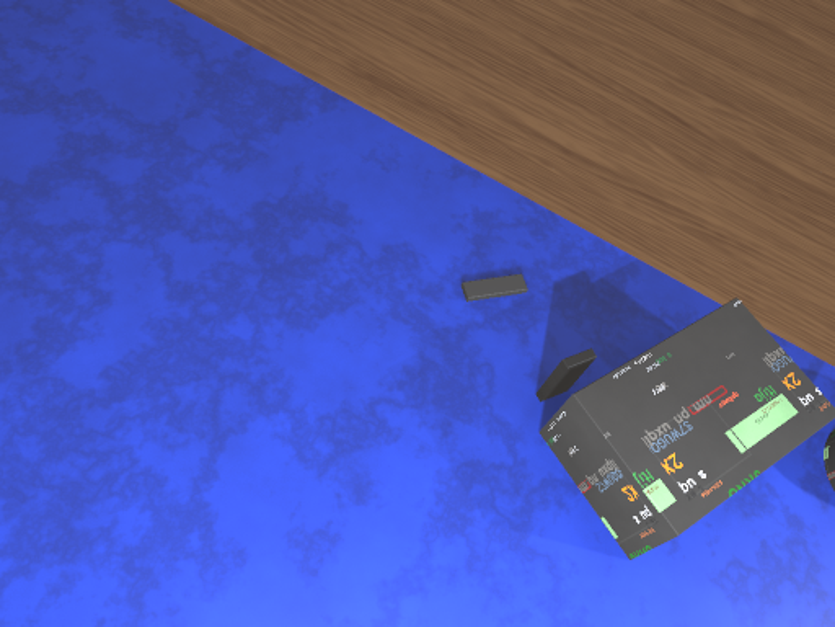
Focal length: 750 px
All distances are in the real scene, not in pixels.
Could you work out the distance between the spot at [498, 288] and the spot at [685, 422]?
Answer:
About 21 centimeters.
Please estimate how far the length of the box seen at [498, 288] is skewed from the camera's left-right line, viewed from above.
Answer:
About 16 deg.
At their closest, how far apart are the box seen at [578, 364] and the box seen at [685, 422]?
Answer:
About 2 centimeters.
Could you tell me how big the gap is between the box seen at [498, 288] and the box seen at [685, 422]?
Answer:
About 12 centimeters.
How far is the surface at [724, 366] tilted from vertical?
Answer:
About 90 deg.
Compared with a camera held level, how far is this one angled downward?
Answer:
About 58 deg.
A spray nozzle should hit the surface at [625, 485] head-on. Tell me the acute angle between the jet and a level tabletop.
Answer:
About 0 deg.
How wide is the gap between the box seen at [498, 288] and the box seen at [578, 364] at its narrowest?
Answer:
About 10 centimeters.
